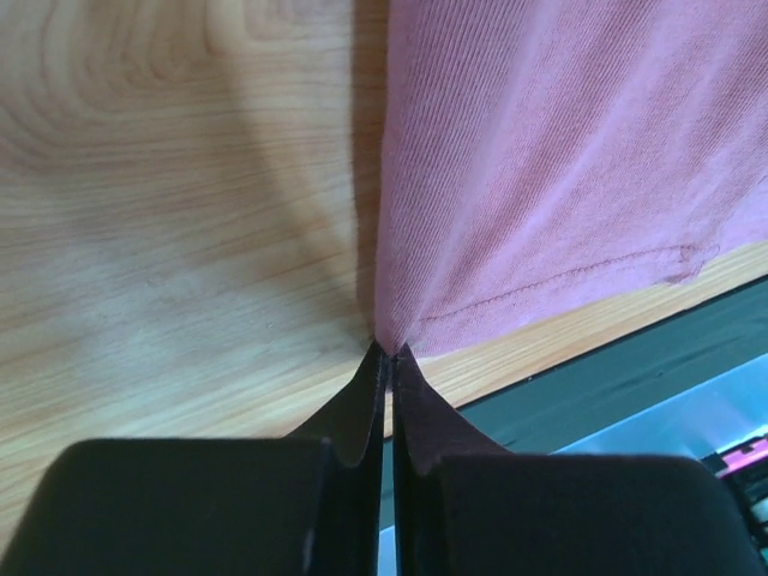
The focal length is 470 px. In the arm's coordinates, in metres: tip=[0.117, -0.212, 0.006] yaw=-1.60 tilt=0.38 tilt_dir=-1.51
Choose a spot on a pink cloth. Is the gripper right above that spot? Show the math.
Pink cloth: pixel (577, 143)
Going straight down, the gripper lands at: (386, 350)
Offset right in the image ≈ 0.046 m
Offset up in the image ≈ 0.067 m
Image right, in the arm's axes = (cos(yaw), sin(yaw)) = (cos(-1.60), sin(-1.60)) = (-0.029, -1.000)
Image up, in the arm's axes = (-sin(yaw), cos(yaw)) = (1.000, -0.029)
Move = offset right * image right + offset up * image up = 0.046 * (-0.029, -1.000) + 0.067 * (1.000, -0.029) = (0.066, -0.048) m
New position = tip + move = (0.117, -0.212) + (0.066, -0.048) = (0.183, -0.260) m
Distance to move = sqrt(0.066^2 + (-0.048)^2) = 0.082 m
Lined up (within 0.02 m)? 0.082 >= 0.02, so no
